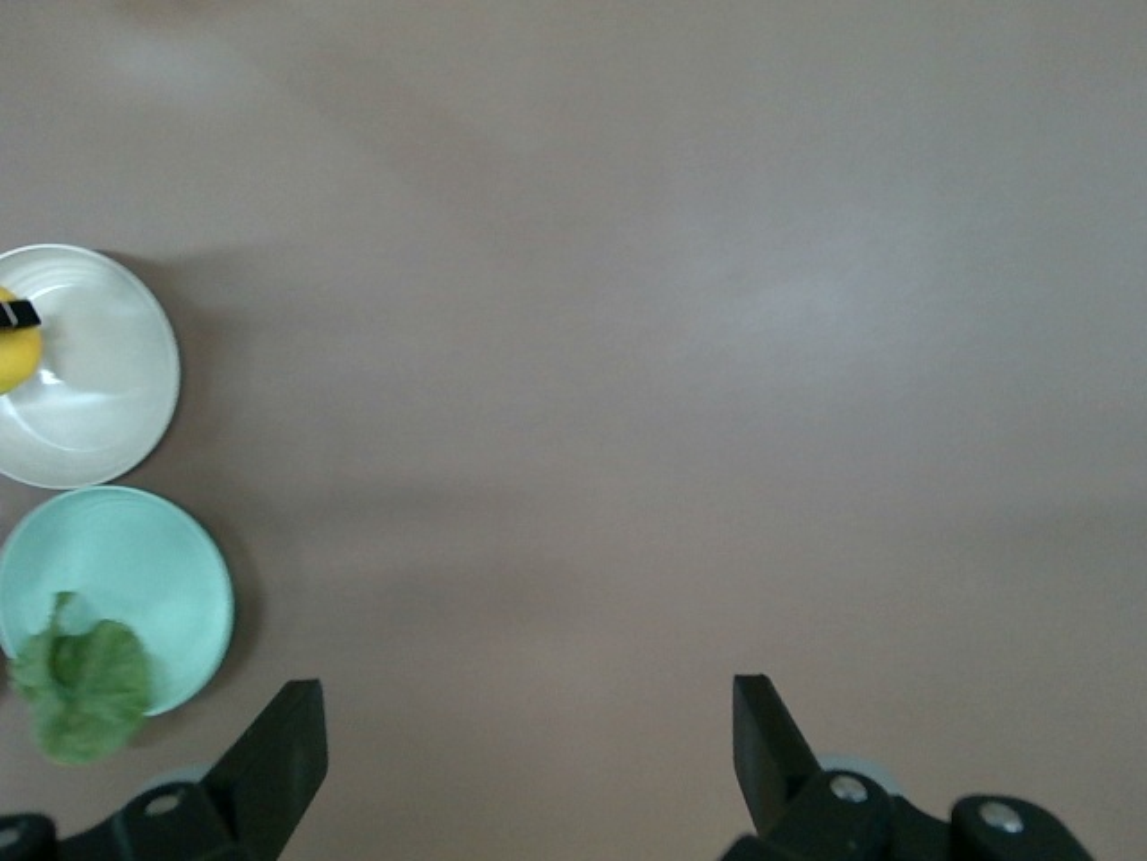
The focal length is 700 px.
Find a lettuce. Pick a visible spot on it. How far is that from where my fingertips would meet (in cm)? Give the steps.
Where the fingertips would meet: pixel (532, 686), depth ≈ 16.4 cm
Lettuce: pixel (83, 693), depth ≈ 56.1 cm
Forward = object depth - fingertip depth = 56.1 - 16.4 = 39.7 cm
Right of the fingertips ≈ -39.3 cm
Down from the fingertips ≈ 15.2 cm
Straight-line distance = √(forward² + right² + down²) = √(39.7² + (-39.3)² + 15.2²) = 57.9 cm
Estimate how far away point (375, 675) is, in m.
0.594
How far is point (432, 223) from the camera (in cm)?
55.8
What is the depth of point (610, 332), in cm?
56.1
